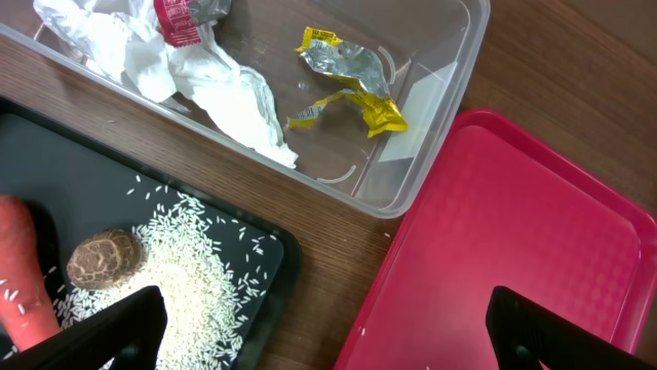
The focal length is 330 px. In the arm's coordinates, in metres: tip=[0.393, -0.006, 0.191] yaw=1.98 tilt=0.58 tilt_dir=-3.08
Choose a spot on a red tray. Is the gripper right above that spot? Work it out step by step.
Red tray: at (516, 224)
Where the gripper would land: (277, 244)
Offset right in the image ≈ 0.246 m
Offset up in the image ≈ 0.017 m
Image right, in the arm's axes = (cos(yaw), sin(yaw)) = (cos(1.98), sin(1.98)) = (-0.398, 0.917)
Image up, in the arm's axes = (-sin(yaw), cos(yaw)) = (-0.917, -0.398)
Move = offset right · image right + offset up · image up = 0.246 · (-0.398, 0.917) + 0.017 · (-0.917, -0.398) = (-0.113, 0.219) m
Goal = tip + move = (0.393, -0.006) + (-0.113, 0.219) = (0.280, 0.213) m
Length of the move = √((-0.113)² + 0.219²) = 0.246 m
Lined up (within 0.02 m)? 0.246 ≥ 0.02, so no
